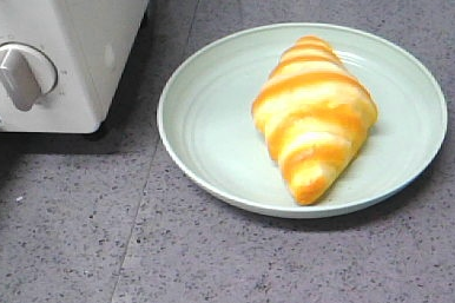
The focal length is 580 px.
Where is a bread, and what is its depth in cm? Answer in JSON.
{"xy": [312, 112], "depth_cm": 36.6}
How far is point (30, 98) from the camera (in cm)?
34.1
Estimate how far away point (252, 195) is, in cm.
37.4
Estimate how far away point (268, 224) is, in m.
0.36
